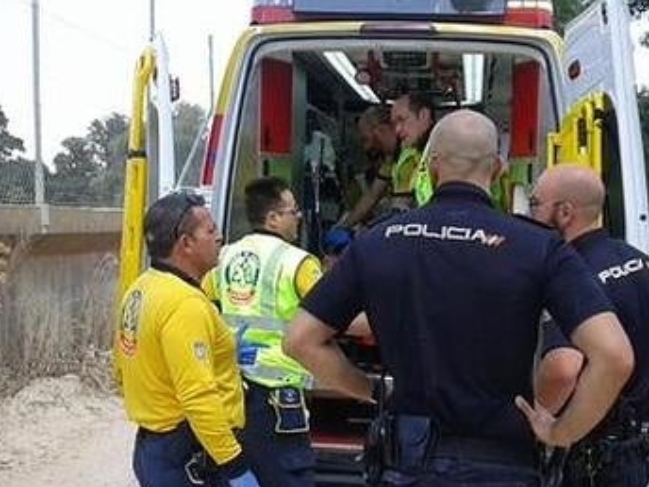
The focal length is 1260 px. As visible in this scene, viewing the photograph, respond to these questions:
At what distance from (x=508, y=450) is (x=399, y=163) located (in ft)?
12.9

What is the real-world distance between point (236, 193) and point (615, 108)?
193 cm

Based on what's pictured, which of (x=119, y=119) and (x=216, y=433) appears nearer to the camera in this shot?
(x=216, y=433)

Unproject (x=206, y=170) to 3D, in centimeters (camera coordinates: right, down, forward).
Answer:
(-52, -32, 559)

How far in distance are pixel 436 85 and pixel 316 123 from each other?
79cm

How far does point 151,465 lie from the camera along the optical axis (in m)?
4.03

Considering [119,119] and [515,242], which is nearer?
[515,242]

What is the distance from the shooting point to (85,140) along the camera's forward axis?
443 inches

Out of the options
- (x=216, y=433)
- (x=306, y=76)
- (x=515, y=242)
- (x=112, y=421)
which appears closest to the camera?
(x=515, y=242)

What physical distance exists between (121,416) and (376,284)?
6.60m

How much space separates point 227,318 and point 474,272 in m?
1.96

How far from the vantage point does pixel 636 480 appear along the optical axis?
4054 millimetres

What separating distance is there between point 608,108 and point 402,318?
227 centimetres

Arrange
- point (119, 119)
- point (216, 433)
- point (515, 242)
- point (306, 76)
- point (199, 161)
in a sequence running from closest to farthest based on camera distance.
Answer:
point (515, 242) < point (216, 433) < point (199, 161) < point (306, 76) < point (119, 119)

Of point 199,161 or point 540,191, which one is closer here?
point 540,191

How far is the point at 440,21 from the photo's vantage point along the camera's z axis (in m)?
5.82

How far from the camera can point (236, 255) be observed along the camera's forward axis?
191 inches

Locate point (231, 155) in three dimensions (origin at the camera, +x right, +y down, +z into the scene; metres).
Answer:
(-0.41, -0.39, 5.60)

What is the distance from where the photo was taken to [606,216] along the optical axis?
5544 millimetres

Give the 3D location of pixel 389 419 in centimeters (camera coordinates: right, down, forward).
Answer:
(16, 45, 318)

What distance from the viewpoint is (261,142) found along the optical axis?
6.92m

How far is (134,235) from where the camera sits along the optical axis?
17.5 ft

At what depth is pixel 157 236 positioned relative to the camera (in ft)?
13.5
